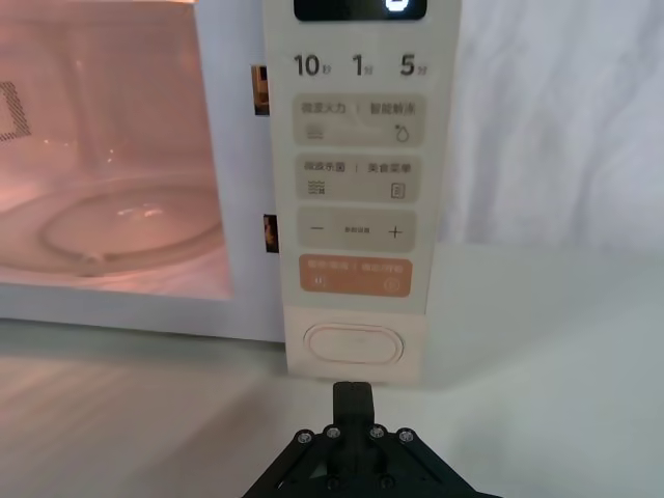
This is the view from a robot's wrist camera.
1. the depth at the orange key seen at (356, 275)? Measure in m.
Approximately 0.216 meters.
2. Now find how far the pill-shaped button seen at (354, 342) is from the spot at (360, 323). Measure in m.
Approximately 0.015 meters.
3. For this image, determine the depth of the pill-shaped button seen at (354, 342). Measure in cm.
Approximately 23.7 centimeters.
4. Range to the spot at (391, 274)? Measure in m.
Approximately 0.213 meters.
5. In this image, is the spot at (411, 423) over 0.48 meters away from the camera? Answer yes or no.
No.
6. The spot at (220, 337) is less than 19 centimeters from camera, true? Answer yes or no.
No.
